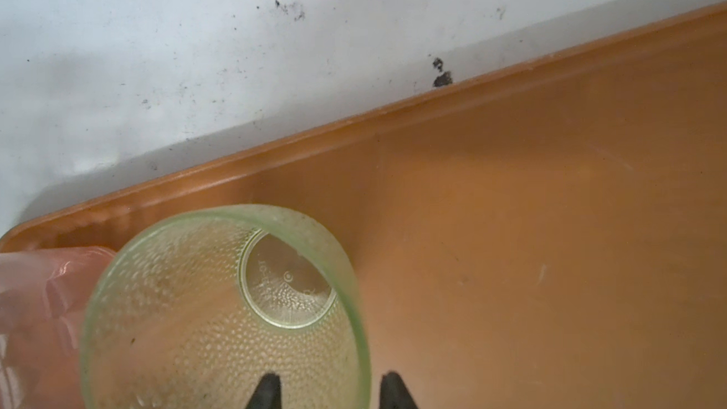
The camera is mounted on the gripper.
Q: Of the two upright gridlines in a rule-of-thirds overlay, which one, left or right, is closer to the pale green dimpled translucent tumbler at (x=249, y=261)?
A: left
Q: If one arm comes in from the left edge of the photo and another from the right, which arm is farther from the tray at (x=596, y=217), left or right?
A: left
